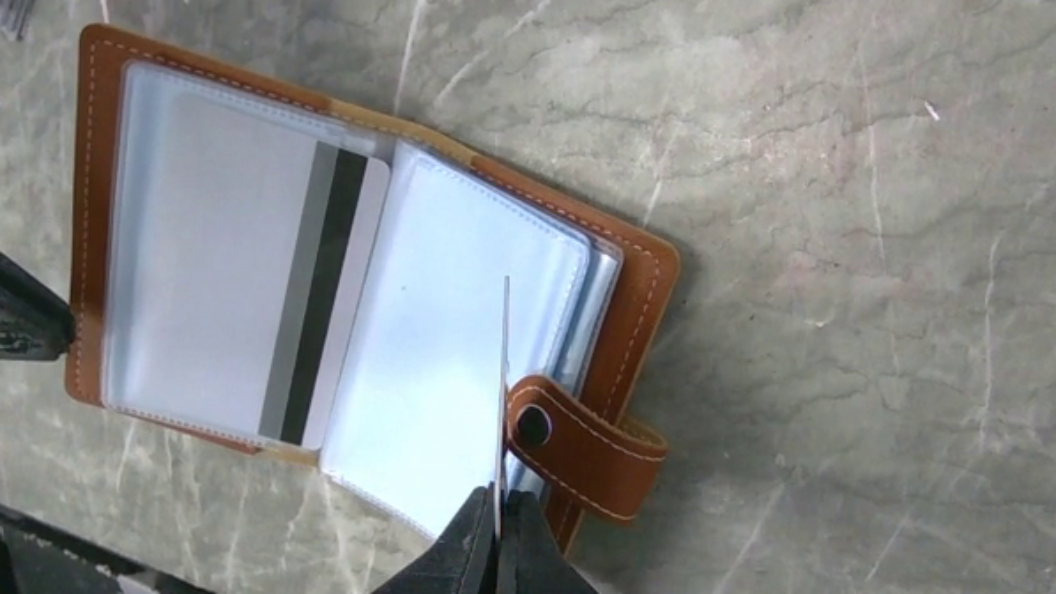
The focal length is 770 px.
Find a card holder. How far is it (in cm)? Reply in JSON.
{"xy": [600, 266], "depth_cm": 16.8}
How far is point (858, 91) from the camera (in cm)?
14.0
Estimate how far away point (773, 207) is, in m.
0.153
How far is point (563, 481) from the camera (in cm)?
16.6
